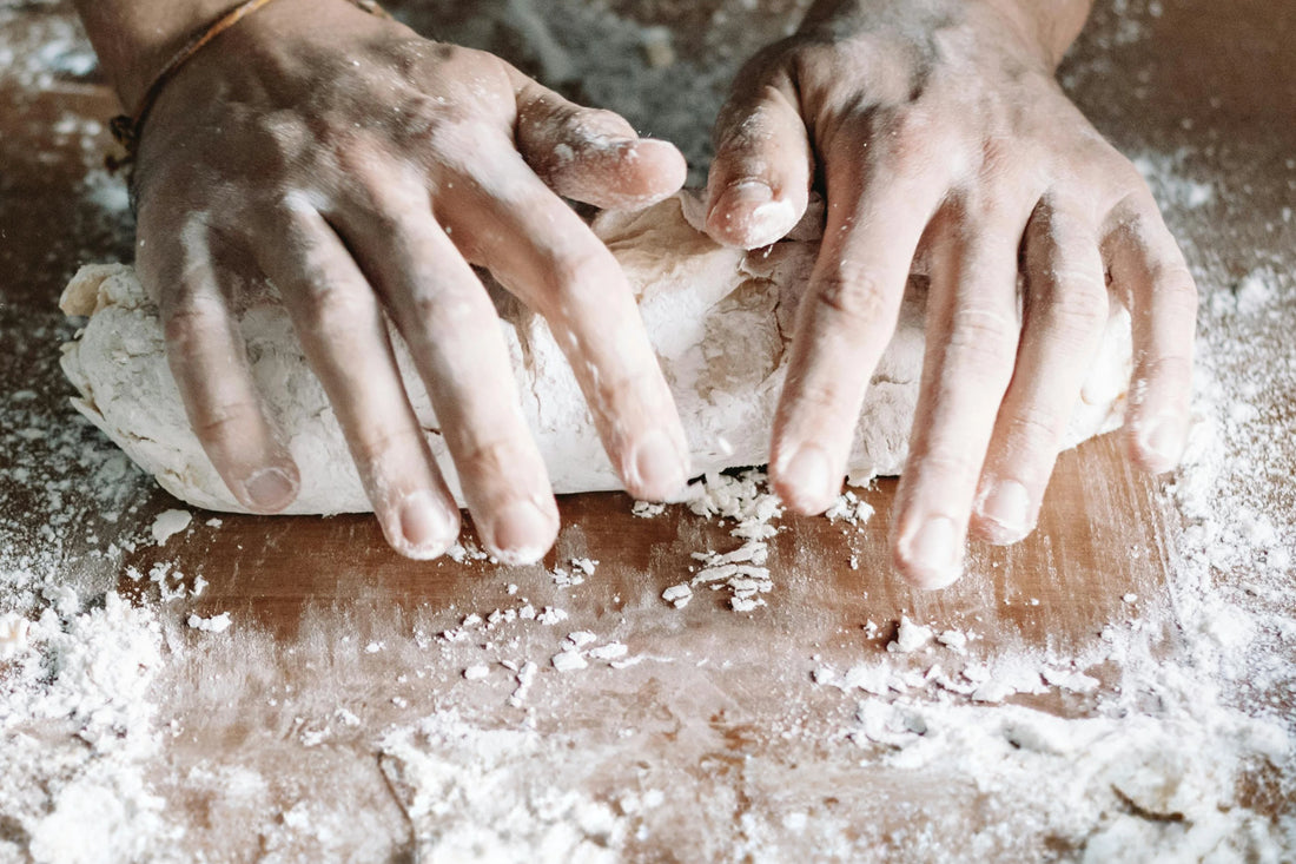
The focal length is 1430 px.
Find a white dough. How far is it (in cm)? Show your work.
Location: (675, 309)
Edges: (77, 387), (1126, 340)
Size in pixels = √((1126 - 77)² + (387 - 340)²) = 1050 px
Physical size ≈ 26.5 cm
Depth = focal length × physical size / size in pixels = 1430 × 26.5 / 1050 = 36.1 cm
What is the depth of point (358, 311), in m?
0.315
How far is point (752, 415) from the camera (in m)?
0.365
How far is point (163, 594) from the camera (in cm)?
35.5
